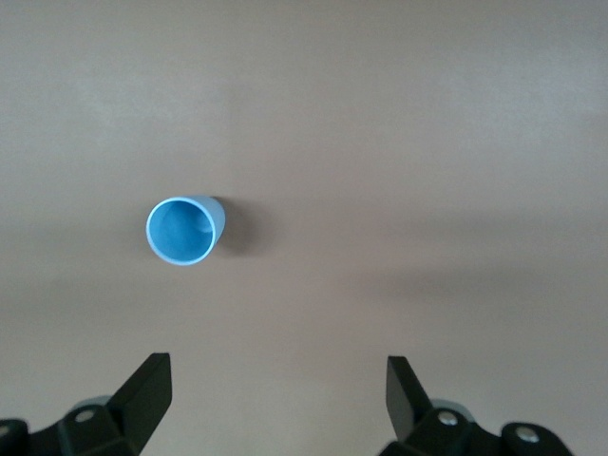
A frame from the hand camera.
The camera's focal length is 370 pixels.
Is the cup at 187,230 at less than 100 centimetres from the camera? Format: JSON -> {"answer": true}
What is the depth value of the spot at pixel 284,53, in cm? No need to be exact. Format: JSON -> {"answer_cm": 47}
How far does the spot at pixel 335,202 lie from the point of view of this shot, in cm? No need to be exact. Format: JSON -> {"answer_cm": 51}
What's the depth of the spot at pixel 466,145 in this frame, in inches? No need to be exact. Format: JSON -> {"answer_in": 19}
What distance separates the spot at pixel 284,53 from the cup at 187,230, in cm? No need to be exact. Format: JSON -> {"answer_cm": 27}
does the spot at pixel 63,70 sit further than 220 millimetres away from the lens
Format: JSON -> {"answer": true}
